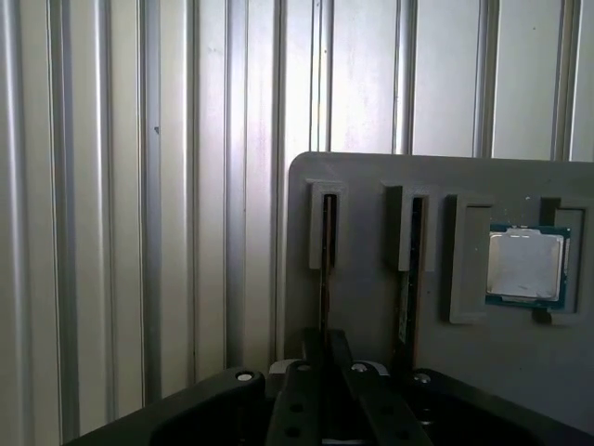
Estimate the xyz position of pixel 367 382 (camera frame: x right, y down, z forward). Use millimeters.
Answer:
(20, 45, 106)

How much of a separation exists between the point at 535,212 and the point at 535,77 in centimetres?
6.5

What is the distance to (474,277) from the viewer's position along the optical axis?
162 mm

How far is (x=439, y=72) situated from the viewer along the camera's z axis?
6.73 inches

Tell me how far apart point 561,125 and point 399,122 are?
8.0 cm

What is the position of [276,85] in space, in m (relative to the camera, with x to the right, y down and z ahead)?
(-0.010, -0.065, 0.169)

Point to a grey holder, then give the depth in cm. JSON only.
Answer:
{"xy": [371, 177], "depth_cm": 16.4}

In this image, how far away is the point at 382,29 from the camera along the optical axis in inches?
6.63

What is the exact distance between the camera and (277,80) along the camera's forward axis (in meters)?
0.17

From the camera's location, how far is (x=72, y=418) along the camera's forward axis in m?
0.18

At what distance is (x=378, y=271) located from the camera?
16.7cm

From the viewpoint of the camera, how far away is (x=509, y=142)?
6.83 inches

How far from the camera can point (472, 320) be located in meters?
0.16

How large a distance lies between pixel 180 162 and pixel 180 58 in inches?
1.86

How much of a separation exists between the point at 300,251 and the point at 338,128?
0.195 feet

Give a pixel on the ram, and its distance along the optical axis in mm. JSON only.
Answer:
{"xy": [325, 243], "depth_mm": 157}

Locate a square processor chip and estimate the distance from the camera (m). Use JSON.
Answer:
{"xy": [526, 265], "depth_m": 0.161}
